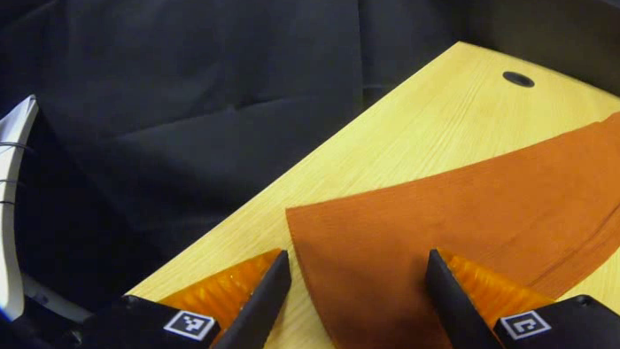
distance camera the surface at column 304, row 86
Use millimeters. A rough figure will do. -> 546
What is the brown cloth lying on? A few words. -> On the wooden table
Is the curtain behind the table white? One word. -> Black
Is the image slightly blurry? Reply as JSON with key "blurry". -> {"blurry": true}
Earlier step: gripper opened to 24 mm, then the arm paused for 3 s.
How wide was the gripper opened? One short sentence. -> The gripper was opened to 24 mm.
